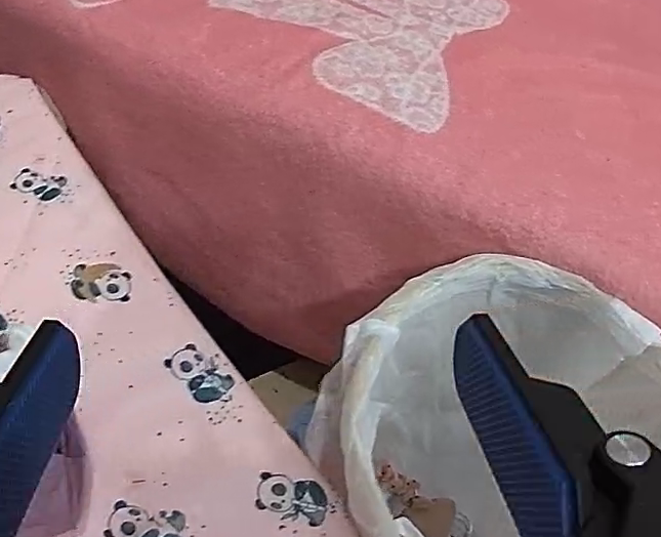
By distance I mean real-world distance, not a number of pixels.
Now find how far the point at column 125, row 212 is from the point at column 173, row 384.
roughly 10.9 inches

Is the point at column 173, row 384 or is the point at column 657, row 22 the farther one from the camera?
Looks like the point at column 657, row 22.

What's the camera depth reading for the point at column 9, row 258?
Its depth is about 12.8 inches.

Compute the depth of the point at column 425, row 229 in camera coordinates.
It's 16.3 inches away.

Quick one: the point at column 509, row 449 nearer the lens than the point at column 125, row 212? Reply YES or NO.
YES

What's the camera depth reading for the point at column 414, row 205?
16.0 inches, roughly.

Distance between the point at column 414, row 205 and the point at column 657, row 22 please
I get 18.9 inches.

What is the true 3D distance from the point at column 509, row 449 to the point at column 9, row 258?
That's roughly 12.3 inches.

